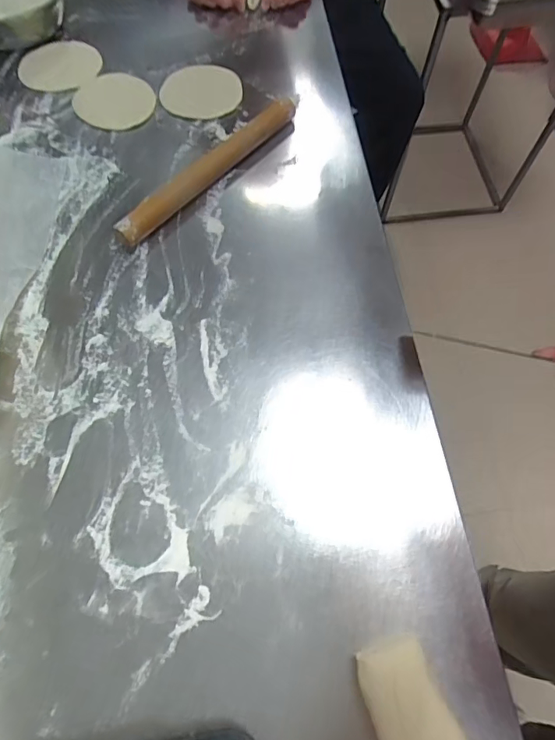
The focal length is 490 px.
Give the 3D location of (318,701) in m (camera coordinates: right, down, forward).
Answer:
(0.035, 0.281, 0.426)

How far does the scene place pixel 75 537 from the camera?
47.6 centimetres

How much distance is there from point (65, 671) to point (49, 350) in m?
0.315

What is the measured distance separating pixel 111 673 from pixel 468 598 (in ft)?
1.048

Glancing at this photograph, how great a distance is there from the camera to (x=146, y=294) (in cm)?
58.3

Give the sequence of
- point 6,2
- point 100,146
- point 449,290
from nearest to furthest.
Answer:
point 100,146
point 6,2
point 449,290

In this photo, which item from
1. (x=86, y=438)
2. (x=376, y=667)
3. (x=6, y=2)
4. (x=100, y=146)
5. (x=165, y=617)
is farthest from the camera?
(x=6, y=2)

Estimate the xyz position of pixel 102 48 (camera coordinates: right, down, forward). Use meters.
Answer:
(-0.269, -0.495, 0.755)

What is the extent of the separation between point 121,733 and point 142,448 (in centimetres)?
23.8

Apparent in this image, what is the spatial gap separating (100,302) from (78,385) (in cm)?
10.7

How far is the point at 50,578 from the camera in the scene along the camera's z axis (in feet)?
1.514

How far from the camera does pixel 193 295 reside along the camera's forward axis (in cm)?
58.2

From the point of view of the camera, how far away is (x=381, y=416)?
53.3 centimetres

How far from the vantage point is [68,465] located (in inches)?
19.82

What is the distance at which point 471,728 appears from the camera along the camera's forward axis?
1.369 ft

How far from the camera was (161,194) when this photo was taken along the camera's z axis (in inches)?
24.33

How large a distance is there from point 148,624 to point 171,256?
1.312ft

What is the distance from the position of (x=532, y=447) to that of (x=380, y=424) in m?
0.862

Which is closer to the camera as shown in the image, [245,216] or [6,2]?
[245,216]

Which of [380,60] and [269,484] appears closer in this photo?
[269,484]

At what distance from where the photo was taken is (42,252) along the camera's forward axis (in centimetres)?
61.3

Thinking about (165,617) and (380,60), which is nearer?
(165,617)

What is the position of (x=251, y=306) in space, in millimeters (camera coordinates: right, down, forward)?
(-30, -75, 574)
